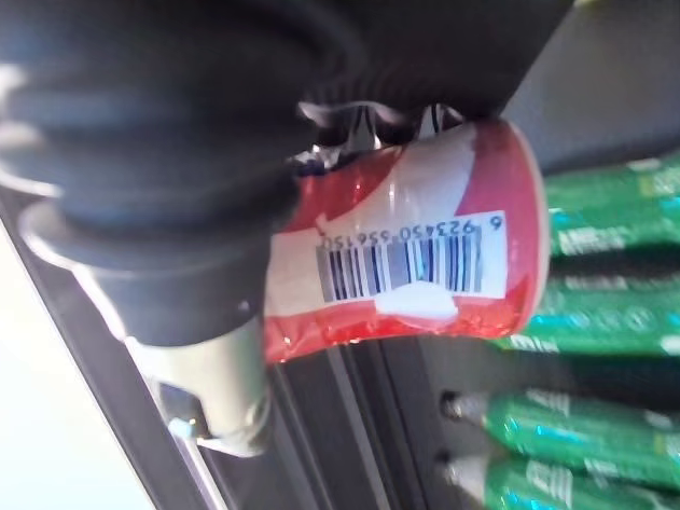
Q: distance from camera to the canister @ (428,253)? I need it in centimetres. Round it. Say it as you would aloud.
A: nine centimetres
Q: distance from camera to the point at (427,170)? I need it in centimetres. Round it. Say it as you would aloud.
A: nine centimetres
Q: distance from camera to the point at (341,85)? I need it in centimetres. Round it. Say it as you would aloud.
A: seven centimetres
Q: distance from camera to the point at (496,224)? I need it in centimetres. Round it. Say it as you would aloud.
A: nine centimetres
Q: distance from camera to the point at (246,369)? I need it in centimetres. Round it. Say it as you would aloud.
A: seven centimetres
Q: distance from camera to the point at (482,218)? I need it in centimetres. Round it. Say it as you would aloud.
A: nine centimetres
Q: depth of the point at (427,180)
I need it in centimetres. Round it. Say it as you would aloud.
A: nine centimetres
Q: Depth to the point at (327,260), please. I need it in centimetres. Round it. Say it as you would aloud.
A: ten centimetres
